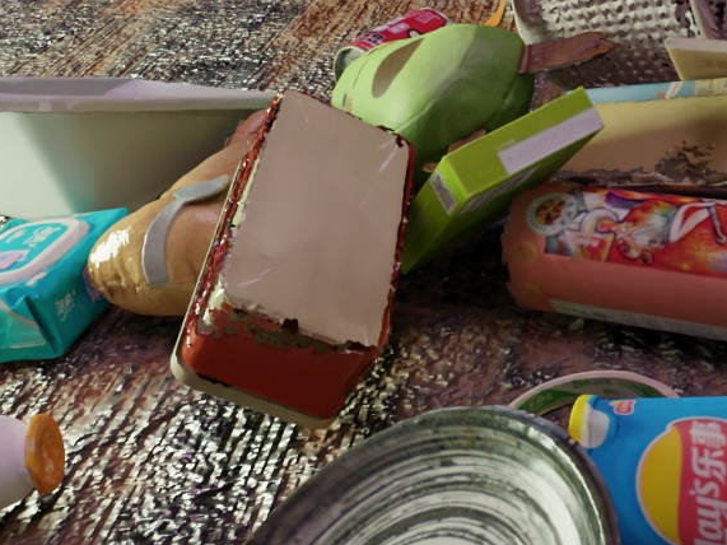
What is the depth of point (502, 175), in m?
0.618
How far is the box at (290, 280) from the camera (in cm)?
58.2
